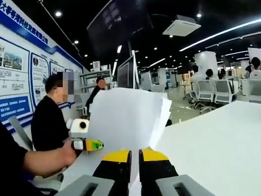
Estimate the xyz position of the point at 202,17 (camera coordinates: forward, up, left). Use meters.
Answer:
(2.091, 2.376, -2.065)

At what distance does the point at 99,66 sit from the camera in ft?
14.872

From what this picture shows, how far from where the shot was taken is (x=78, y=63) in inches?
174.94

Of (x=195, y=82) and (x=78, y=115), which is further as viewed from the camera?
(x=78, y=115)

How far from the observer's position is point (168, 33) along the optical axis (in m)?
2.868

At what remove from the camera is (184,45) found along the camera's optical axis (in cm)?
415.6

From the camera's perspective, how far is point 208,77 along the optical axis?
7.694 feet

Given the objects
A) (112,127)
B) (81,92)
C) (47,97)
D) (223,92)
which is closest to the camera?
(112,127)

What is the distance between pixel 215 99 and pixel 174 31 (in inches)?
88.02

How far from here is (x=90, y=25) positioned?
75.6cm

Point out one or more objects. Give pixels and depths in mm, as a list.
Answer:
- white table [219,140]: 273 mm

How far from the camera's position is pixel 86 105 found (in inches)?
98.33

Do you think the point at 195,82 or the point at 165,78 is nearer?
the point at 195,82

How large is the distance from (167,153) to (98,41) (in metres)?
0.868

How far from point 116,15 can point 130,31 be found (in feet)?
0.527

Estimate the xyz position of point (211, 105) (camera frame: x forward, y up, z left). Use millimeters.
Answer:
(2370, -204, -2128)

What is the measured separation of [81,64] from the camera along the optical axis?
16.058 feet

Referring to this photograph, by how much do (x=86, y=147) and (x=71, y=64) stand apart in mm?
4223
